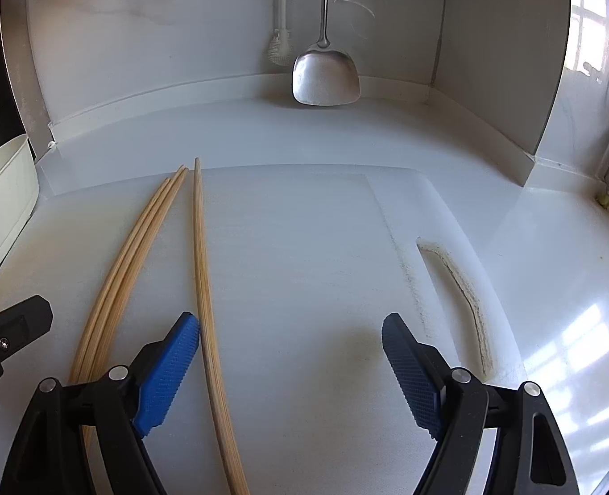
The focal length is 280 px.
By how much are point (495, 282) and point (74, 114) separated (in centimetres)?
65.5

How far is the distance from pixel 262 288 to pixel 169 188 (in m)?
0.12

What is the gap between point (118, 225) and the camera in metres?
0.17

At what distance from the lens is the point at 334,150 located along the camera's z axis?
0.866ft

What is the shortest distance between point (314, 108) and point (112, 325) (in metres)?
0.36

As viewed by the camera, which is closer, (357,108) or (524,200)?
(524,200)

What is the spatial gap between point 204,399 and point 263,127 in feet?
0.95

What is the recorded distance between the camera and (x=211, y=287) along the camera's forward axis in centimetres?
13.8

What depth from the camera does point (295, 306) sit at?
0.436 feet

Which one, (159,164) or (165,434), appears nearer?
(165,434)

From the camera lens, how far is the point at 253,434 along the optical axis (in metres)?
0.09

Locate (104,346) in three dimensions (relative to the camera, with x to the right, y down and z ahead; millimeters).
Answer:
(-100, 50, 105)

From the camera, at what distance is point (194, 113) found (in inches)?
13.90

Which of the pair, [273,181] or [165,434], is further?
[273,181]

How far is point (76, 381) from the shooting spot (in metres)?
0.09

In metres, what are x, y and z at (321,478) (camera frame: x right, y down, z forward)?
(0.008, 0.089, 0.078)

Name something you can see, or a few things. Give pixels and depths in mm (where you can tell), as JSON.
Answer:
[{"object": "metal spatula", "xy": [325, 76], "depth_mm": 321}, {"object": "white brush", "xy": [280, 47], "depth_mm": 338}, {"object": "single chopstick", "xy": [208, 304], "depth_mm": 129}, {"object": "white counter", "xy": [557, 260]}]

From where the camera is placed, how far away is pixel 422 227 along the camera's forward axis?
7.00 inches
